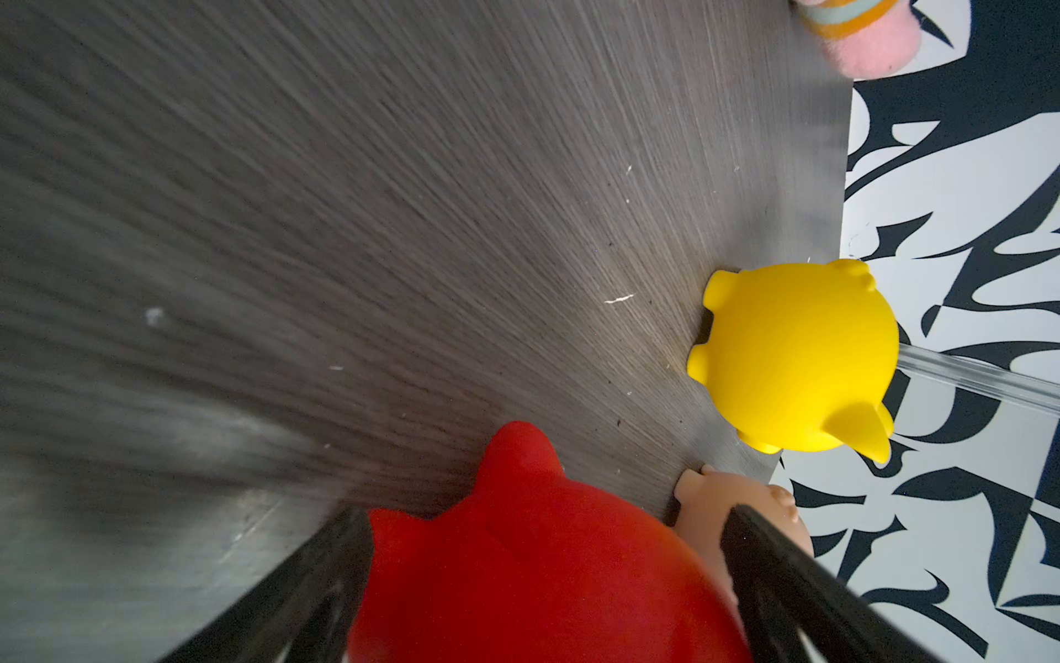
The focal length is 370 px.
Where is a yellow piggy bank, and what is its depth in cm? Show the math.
Location: (793, 364)
Opposite edges: (786, 448), (798, 264)
Apparent size = √((798 - 786)² + (448 - 264)²) = 184 px
True size ≈ 10.5 cm
Depth = focal length · true size / apparent size = 370 · 10.5 / 184 = 21.1 cm
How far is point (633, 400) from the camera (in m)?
0.223
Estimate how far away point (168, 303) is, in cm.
7.3
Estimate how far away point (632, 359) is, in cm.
20.7
